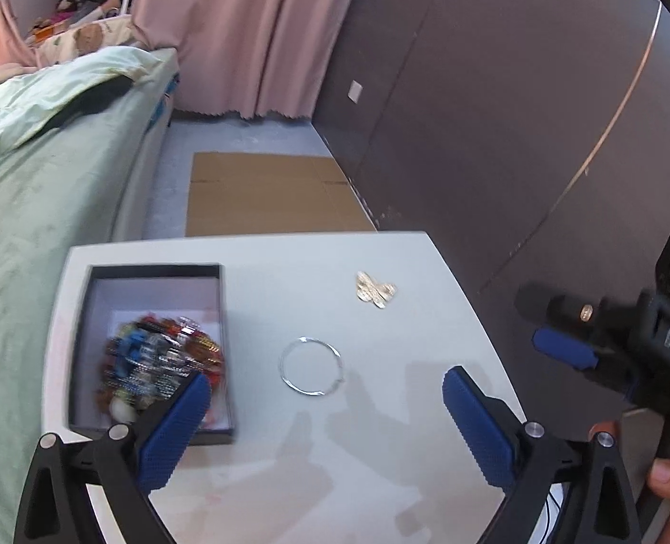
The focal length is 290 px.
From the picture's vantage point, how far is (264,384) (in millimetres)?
208

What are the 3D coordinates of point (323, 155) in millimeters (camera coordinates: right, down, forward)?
(-56, -595, 1407)

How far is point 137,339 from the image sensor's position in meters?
0.16

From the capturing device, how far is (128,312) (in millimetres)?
200

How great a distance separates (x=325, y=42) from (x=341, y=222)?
1.02 m

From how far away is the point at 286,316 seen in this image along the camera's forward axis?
0.25 metres

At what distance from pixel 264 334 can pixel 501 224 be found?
24.93 inches

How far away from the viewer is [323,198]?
1.16 m

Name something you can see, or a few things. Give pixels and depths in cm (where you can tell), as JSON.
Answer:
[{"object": "black box", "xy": [156, 272], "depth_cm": 18.3}, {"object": "white worktop", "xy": [280, 508], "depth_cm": 14.9}, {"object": "green bed", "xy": [18, 198]}, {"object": "thin silver bangle", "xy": [311, 366]}]

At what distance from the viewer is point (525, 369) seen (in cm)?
56.7

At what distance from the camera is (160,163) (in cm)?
103.3

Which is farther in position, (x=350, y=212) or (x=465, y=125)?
(x=350, y=212)

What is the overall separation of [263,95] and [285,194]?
27.82 inches

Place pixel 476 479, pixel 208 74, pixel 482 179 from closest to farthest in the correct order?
pixel 476 479, pixel 482 179, pixel 208 74

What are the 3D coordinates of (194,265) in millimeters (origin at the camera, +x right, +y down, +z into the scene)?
(-99, -5, 191)

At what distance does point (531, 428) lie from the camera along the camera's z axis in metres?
0.06

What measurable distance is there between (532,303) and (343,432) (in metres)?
0.16

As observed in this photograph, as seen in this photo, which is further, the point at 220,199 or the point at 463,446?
the point at 220,199
